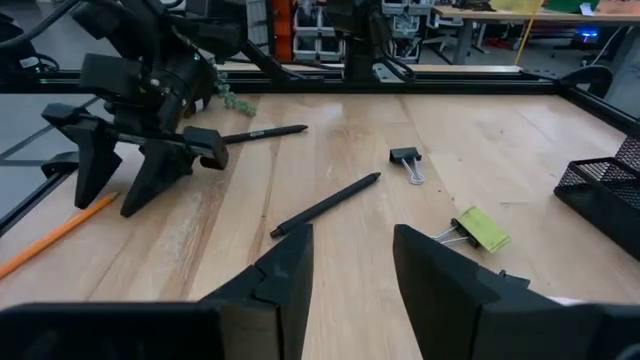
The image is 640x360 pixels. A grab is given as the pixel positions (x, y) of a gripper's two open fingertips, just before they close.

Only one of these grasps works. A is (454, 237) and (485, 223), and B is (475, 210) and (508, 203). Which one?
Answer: A

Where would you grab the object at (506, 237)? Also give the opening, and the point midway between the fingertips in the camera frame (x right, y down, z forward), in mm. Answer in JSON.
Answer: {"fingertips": [[434, 233], [493, 217]], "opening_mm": 66, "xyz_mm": [130, 39, 293]}

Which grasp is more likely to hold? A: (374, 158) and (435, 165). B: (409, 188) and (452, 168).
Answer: A

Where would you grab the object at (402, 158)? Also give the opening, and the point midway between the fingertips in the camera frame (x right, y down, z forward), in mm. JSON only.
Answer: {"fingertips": [[383, 170], [425, 153]], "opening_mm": 71, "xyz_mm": [99, -24, 385]}

